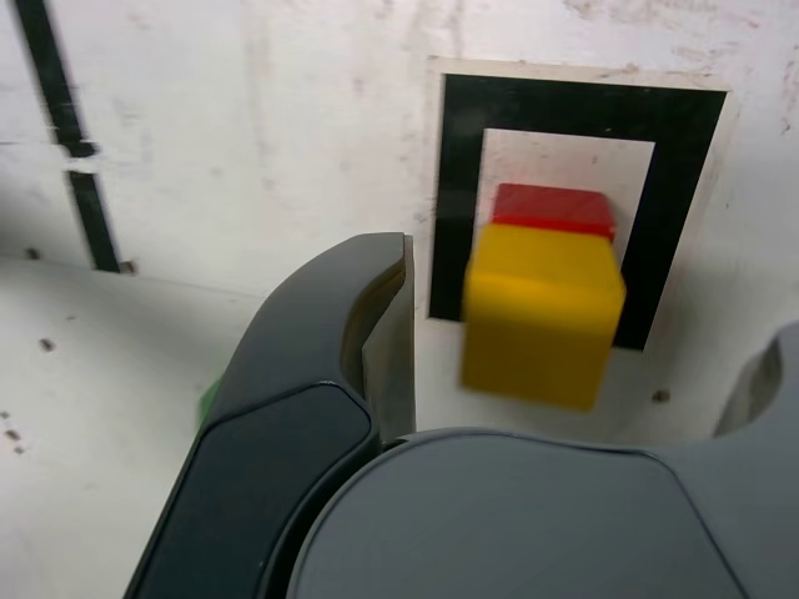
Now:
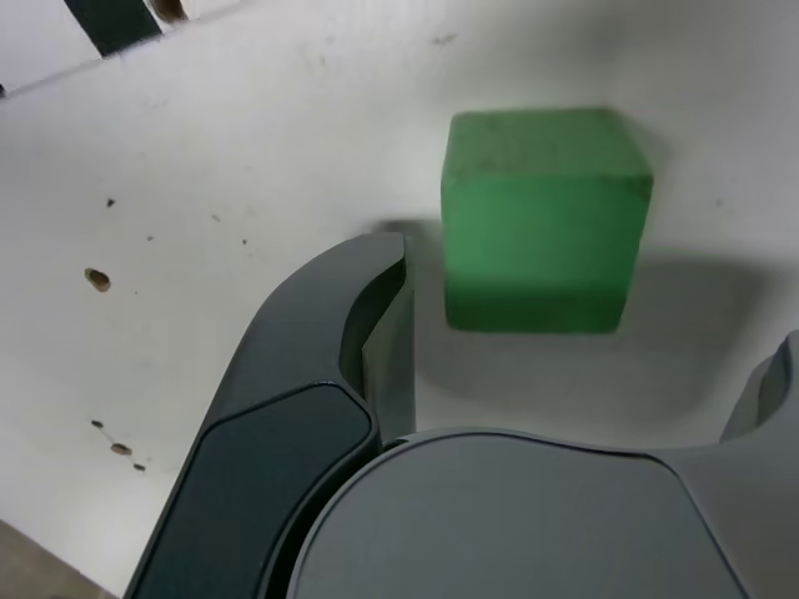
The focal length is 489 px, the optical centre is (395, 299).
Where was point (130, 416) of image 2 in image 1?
[53, 420]
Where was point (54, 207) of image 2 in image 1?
[65, 317]
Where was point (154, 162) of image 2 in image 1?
[122, 322]
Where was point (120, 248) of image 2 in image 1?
[90, 345]
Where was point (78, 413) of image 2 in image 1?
[20, 407]
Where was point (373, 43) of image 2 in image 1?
[230, 326]
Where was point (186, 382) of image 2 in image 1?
[96, 416]
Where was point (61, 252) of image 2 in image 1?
[58, 334]
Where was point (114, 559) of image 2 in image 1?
out of view
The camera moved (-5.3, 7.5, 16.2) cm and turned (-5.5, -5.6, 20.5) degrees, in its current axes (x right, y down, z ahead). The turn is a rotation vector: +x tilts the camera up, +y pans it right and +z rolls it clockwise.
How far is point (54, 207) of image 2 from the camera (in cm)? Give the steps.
In image 1: (65, 317)
Lens distortion: small
Without the rotation = (65, 317) rotated by (5.5, 5.6, -20.5) degrees = (149, 370)
Shift in y = 370 - 207 = 163 px
Pixels from centre = 370 - 299 = 71 px
Depth = (focal length × move down - pixels from centre × move ahead) / shift = (489 × 7.5 - 71 × 16.2) / 163 = (3667.5 - 1150.2) / 163 = 2517.3 / 163 = 15.4 cm
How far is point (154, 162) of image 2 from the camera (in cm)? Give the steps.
In image 1: (122, 322)
Lens distortion: small
Without the rotation = (122, 322) rotated by (5.5, 5.6, -20.5) degrees = (198, 357)
Shift in y = 357 - 162 = 195 px
Pixels from centre = 357 - 299 = 58 px
Depth = (focal length × move down - pixels from centre × move ahead) / shift = (489 × 7.5 - 58 × 16.2) / 195 = (3667.5 - 939.6) / 195 = 2727.9 / 195 = 14.0 cm
